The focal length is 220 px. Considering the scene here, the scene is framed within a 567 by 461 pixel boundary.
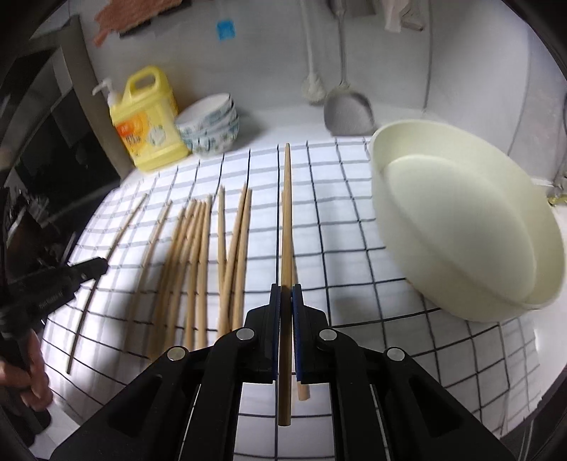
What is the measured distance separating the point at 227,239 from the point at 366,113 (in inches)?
12.82

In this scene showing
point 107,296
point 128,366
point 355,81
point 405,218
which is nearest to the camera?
point 405,218

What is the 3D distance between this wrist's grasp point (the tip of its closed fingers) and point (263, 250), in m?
0.112

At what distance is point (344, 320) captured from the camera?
17.8 cm

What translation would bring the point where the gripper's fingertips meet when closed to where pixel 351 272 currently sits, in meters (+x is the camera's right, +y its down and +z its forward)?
(0.065, -0.006, 0.077)

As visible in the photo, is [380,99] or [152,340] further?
[380,99]

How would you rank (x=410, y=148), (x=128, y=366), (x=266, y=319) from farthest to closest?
(x=410, y=148)
(x=128, y=366)
(x=266, y=319)

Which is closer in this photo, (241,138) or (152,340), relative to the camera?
(152,340)

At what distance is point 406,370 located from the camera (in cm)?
5.3

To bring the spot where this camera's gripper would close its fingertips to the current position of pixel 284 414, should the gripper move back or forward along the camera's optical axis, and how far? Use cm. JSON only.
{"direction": "back", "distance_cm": 4.5}

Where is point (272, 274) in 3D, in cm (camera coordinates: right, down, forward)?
(-1.2, 3.3, 21.7)

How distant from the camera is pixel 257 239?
0.805 feet

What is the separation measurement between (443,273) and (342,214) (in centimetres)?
14.6

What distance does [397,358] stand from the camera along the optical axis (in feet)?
0.194

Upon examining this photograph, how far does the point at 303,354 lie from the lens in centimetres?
7.0

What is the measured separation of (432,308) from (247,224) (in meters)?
0.225

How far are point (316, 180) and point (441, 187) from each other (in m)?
0.177

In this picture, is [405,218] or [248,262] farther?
[248,262]

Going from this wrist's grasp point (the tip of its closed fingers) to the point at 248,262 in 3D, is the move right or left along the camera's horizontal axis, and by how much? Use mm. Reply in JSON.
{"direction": "left", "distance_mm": 39}

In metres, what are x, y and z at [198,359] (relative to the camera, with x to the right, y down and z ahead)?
(-0.031, 0.043, 0.067)

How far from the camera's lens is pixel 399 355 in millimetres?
61

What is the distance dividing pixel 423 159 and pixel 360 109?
0.147 meters

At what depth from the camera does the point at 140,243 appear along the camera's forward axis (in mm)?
272

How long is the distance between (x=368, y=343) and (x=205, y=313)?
0.510 feet

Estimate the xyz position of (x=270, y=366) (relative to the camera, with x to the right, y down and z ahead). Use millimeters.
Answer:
(-5, 42, 64)

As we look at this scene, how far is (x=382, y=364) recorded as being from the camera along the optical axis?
2.46 inches

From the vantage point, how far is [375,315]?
176 millimetres
